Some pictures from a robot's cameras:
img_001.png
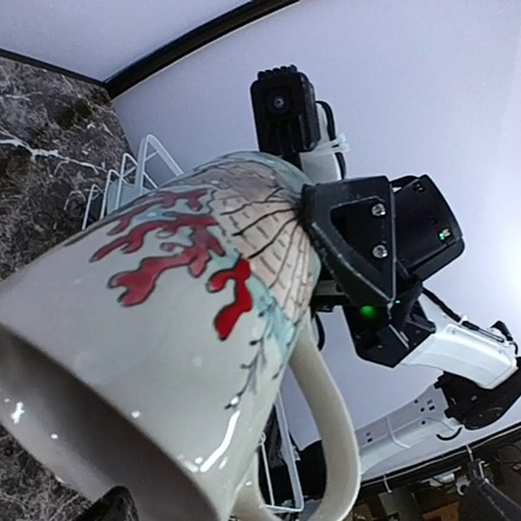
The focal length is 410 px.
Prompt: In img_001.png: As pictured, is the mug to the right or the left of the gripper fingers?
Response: left

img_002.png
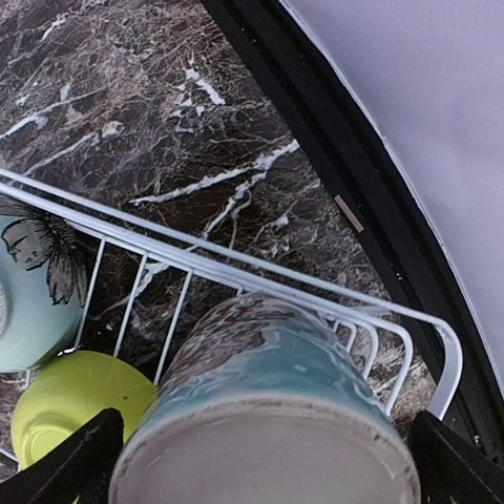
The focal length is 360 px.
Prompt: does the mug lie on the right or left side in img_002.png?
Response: left

